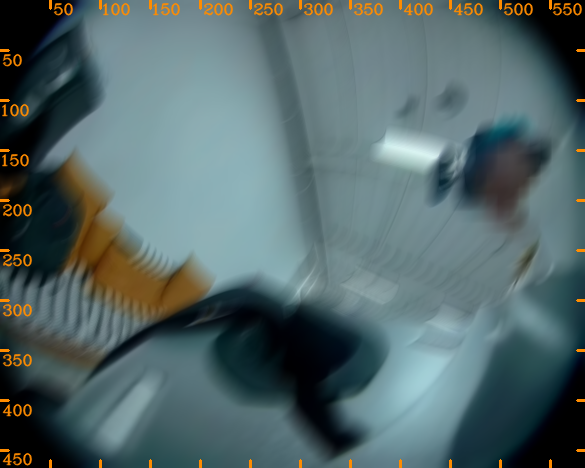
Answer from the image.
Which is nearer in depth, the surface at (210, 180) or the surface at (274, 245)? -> The surface at (210, 180).
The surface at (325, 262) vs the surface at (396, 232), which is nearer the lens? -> The surface at (396, 232).
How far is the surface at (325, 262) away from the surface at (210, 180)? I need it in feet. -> About 13.6 feet.
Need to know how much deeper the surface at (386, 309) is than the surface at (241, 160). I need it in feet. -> About 9.6 feet.
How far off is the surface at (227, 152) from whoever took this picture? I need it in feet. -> About 3.8 feet.
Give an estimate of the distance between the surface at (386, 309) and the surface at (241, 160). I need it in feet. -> About 20.5 feet.
